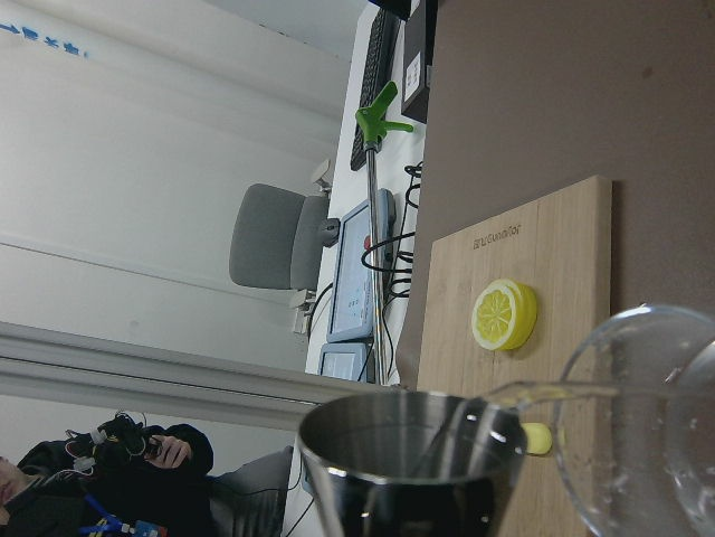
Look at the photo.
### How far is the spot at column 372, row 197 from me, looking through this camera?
951 millimeters

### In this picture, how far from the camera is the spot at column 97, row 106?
2351 millimeters

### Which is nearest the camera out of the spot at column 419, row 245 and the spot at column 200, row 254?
The spot at column 419, row 245

